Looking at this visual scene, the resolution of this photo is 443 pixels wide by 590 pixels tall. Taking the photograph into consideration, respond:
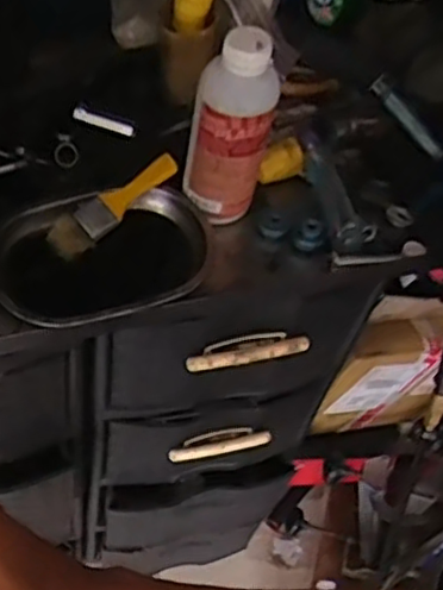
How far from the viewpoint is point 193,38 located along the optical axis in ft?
2.824

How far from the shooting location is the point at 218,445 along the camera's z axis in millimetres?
1013

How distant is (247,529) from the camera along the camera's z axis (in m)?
1.378

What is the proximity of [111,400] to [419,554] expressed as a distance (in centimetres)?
72.7

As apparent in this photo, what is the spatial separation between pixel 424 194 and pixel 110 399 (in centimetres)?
41.0

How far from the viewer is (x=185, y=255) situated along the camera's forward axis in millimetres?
778

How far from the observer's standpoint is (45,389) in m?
0.813

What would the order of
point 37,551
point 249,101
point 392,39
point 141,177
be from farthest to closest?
1. point 392,39
2. point 141,177
3. point 249,101
4. point 37,551

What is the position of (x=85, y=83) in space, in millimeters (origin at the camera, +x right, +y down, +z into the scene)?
(-158, -233, 906)

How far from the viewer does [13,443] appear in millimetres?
878

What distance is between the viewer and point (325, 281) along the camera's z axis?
2.678ft

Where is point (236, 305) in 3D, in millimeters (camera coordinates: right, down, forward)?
(13, 14, 811)

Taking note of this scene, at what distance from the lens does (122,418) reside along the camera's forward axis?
948mm

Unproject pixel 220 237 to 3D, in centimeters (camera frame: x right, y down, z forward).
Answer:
(-0.4, -5.5, 82.1)

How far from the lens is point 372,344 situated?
3.624 ft

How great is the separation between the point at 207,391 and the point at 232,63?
40.4cm

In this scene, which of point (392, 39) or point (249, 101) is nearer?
point (249, 101)

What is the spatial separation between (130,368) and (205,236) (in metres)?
0.185

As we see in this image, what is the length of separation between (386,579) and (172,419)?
53.9cm

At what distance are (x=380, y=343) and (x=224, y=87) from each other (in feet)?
1.709

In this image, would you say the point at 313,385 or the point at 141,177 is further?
the point at 313,385

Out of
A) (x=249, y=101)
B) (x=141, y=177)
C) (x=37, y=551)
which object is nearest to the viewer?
(x=37, y=551)
